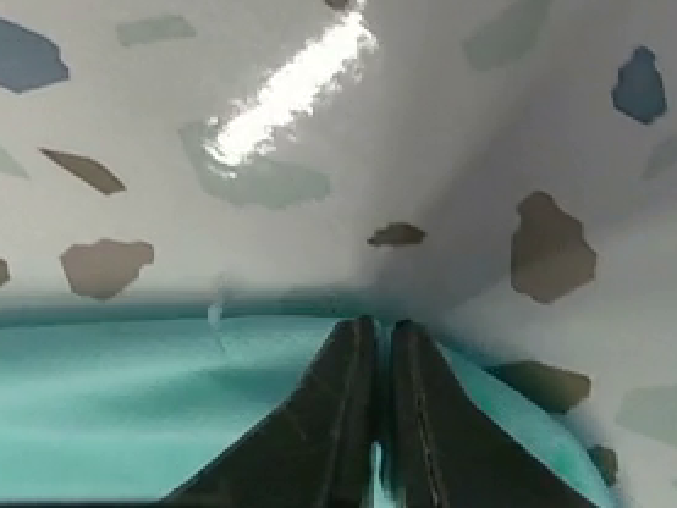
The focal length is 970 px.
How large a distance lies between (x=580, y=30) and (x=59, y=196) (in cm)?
8.3

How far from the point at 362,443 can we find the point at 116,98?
6.4cm

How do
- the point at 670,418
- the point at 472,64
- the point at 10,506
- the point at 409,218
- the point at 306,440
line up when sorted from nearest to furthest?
1. the point at 10,506
2. the point at 306,440
3. the point at 472,64
4. the point at 409,218
5. the point at 670,418

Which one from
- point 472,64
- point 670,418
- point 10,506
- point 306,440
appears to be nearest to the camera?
point 10,506

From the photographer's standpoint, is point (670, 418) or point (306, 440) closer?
point (306, 440)

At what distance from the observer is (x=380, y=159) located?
132 mm

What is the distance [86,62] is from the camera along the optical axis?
12.9 cm

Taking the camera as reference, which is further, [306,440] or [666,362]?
[666,362]

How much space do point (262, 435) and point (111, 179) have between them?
62 mm

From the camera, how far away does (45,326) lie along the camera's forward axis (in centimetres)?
17.7

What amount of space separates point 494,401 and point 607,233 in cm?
4.1

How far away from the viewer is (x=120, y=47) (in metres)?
0.13

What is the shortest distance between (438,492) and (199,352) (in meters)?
0.09

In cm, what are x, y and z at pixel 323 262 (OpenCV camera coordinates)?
(-0.2, 0.1, 15.0)

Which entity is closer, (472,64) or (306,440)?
(306,440)

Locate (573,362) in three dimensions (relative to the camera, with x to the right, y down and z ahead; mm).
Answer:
(38, 18, 156)

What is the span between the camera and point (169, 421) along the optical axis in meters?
0.18

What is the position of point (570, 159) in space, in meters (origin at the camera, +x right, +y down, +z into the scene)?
(0.031, -0.012, 0.125)

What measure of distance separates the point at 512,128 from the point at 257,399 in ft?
0.24

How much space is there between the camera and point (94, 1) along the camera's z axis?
0.400ft

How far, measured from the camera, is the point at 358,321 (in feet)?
0.47

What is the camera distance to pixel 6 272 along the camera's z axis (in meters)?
0.17

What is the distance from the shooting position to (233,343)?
16.2 cm
